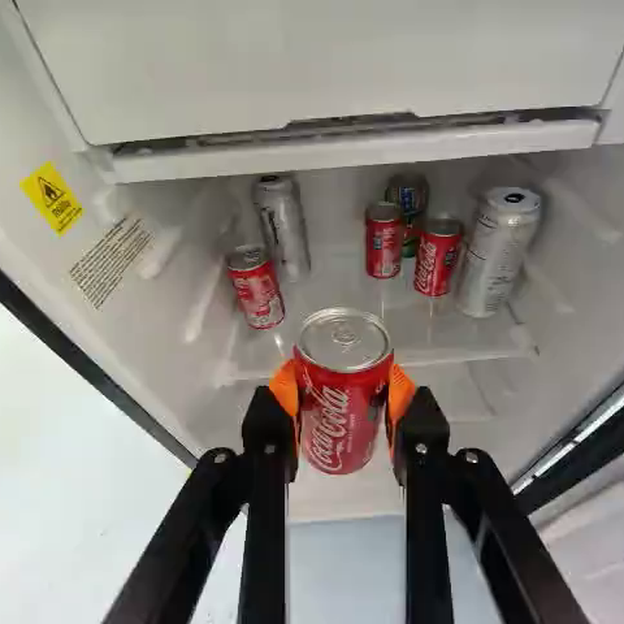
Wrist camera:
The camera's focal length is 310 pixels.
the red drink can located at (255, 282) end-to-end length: 10.6 cm
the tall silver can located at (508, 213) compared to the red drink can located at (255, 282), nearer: the tall silver can
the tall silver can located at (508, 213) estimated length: 15.9 cm
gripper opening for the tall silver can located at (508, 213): 6.6 cm
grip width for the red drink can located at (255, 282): 4.9 cm
